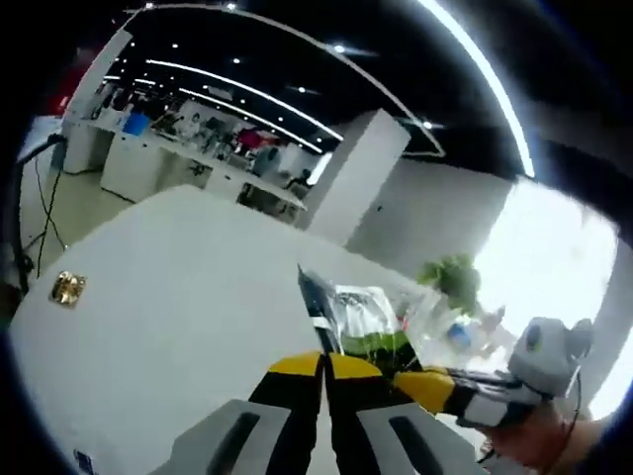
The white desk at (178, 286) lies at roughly 28.9 centimeters from the camera.
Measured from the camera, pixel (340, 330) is 16.5 centimeters away.
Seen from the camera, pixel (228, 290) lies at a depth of 36.5 centimeters.
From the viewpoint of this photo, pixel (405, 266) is 277.1 centimeters away.
